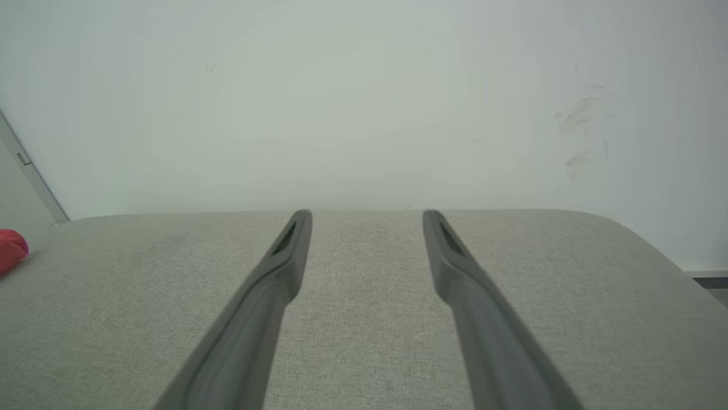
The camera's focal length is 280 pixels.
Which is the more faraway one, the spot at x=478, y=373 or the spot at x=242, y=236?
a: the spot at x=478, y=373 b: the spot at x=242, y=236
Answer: b
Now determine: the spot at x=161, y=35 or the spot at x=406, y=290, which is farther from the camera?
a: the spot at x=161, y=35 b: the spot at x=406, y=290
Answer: a
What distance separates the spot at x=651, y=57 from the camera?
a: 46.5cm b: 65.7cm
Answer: a
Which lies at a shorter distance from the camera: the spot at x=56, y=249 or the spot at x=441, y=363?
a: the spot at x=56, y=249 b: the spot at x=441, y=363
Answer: b
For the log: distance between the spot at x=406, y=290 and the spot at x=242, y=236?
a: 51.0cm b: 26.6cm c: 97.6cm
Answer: b
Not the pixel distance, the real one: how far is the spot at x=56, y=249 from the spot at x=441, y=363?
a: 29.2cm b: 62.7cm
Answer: b
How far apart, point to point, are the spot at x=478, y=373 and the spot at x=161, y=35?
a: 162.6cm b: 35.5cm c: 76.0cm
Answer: c
